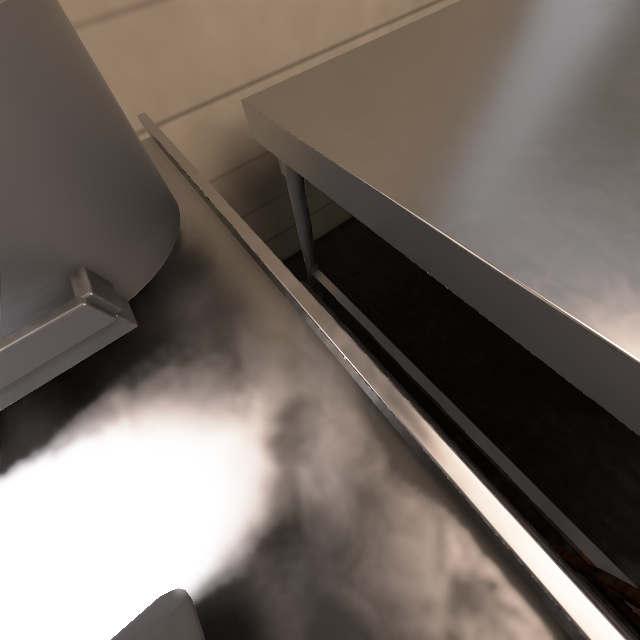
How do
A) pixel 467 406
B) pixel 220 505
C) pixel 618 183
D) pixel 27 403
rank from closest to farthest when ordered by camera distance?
pixel 220 505
pixel 27 403
pixel 618 183
pixel 467 406

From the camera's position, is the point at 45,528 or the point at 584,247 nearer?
the point at 45,528

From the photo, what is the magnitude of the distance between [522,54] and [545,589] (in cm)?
97.1

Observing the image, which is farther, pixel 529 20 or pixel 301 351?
pixel 529 20

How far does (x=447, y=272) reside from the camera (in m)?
0.375

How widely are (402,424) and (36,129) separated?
365mm

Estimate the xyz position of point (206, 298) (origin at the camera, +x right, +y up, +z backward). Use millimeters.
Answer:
(-161, 30, -327)

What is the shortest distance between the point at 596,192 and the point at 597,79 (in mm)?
371

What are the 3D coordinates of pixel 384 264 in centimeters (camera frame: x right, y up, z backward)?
(38.4, 33.1, -137.7)

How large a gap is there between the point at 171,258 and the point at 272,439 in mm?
317

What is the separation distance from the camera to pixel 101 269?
24.4 centimetres

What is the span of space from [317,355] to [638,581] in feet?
4.528

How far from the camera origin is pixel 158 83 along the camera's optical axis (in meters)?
0.642

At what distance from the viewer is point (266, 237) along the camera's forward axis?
1249 millimetres

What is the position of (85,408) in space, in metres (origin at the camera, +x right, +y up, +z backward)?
(-0.278, -0.105, -0.274)

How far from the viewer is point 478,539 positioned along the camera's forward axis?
0.193 m

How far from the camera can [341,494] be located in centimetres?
21.5

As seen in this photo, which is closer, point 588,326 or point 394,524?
point 394,524

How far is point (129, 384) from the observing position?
0.282 meters

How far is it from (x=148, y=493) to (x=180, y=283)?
0.257 m

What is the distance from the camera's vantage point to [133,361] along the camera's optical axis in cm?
29.5

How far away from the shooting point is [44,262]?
205 millimetres

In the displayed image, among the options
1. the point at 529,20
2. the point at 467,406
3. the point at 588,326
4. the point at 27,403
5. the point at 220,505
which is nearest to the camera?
the point at 220,505
